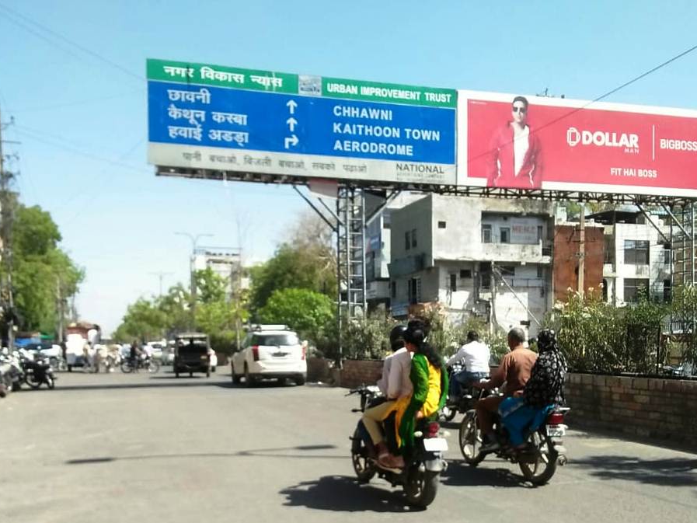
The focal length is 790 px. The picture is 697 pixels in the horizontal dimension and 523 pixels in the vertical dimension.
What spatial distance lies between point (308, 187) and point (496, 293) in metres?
26.0

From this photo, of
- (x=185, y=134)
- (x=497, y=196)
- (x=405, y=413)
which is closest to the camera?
(x=405, y=413)

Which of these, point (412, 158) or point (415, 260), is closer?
point (412, 158)

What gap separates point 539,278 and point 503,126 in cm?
2389

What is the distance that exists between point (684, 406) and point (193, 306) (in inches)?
2737

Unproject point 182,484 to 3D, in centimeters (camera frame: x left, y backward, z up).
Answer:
(174, -830, -233)

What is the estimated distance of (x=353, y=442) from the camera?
801 centimetres

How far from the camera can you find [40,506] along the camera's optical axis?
24.3 feet

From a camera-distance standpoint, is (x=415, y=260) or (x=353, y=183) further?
(x=415, y=260)

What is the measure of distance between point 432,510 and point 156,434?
6.93 meters

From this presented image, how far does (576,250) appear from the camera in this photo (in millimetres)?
51671

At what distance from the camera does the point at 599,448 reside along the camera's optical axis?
34.9 feet

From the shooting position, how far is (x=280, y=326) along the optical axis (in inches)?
1085

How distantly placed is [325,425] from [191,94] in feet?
46.6

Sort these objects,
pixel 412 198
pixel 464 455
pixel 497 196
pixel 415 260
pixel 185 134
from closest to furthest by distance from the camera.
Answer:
pixel 464 455, pixel 185 134, pixel 497 196, pixel 415 260, pixel 412 198

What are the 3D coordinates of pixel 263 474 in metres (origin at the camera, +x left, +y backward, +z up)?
(0.96, -8.87, -2.39)

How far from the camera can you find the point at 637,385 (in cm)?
1171

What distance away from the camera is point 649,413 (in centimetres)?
1142

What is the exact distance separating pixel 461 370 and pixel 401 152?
14.6m

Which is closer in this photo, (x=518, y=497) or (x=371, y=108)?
(x=518, y=497)

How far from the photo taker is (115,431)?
13385mm

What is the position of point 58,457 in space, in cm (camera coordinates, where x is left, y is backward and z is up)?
(387, -1063, -261)

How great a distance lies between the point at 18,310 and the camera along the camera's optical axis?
69.4m
